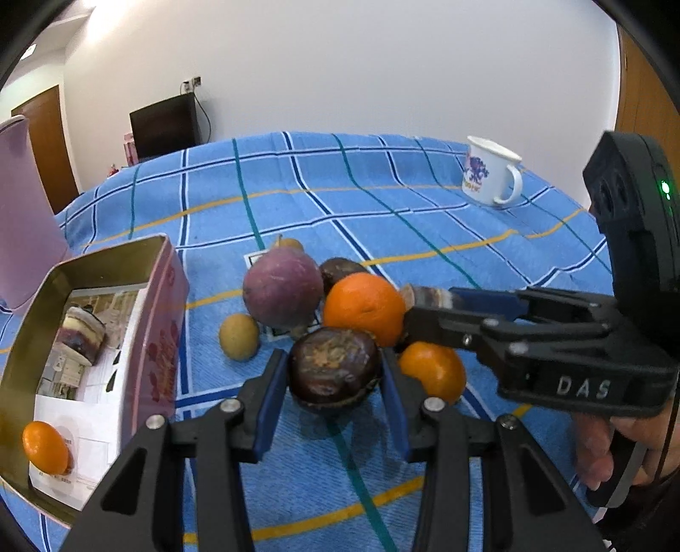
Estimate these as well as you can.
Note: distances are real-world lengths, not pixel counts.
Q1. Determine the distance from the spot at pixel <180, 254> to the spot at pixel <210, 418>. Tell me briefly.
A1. Approximately 8 inches.

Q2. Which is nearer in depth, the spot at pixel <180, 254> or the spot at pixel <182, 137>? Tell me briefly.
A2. the spot at pixel <180, 254>

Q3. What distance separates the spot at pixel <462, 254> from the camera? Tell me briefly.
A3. Roughly 9 inches from the viewpoint.

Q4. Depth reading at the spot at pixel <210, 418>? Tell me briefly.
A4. Approximately 3 inches.

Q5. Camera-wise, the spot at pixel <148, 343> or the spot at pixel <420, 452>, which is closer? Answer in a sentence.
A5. The spot at pixel <420, 452> is nearer the lens.

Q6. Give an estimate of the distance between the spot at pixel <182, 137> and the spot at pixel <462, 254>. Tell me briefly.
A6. Best guess: 73 inches.

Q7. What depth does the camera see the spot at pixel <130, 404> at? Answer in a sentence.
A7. I'd estimate 3 inches.

